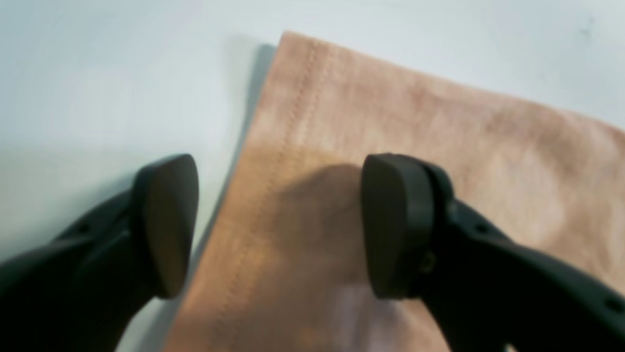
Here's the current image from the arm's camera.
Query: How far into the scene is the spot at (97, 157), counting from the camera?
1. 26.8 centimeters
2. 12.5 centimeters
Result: 2
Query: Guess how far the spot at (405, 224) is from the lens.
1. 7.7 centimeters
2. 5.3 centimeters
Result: 1
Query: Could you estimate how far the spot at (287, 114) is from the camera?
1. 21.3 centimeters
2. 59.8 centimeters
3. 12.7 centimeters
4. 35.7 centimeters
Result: 3
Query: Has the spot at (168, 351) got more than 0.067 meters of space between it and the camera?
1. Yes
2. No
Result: 1
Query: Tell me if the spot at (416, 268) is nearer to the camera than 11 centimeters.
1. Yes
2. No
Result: 1
